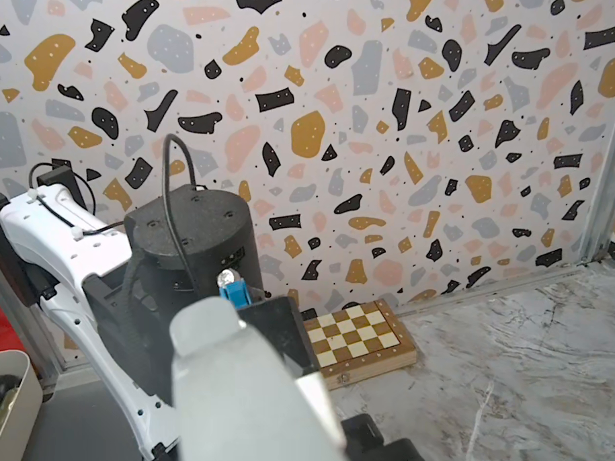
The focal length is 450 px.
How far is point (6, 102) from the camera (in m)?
0.570
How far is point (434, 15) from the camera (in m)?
0.628
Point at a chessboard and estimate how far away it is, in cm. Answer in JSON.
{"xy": [360, 339], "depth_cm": 71.2}
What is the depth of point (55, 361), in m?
0.740
